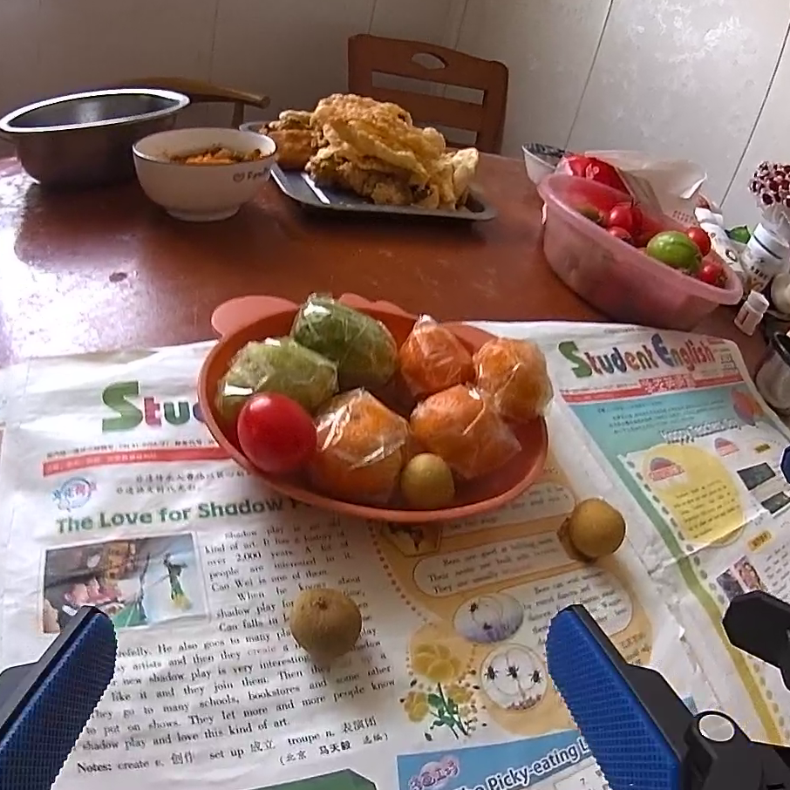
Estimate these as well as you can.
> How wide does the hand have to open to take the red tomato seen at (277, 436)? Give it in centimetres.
2.9 centimetres
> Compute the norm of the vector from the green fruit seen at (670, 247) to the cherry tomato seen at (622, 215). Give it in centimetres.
9.8 centimetres
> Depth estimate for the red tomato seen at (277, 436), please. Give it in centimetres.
18.4 centimetres
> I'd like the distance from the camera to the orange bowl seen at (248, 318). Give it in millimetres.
255 millimetres
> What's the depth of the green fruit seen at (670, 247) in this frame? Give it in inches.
13.5 inches
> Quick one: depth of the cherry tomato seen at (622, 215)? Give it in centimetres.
41.8 centimetres
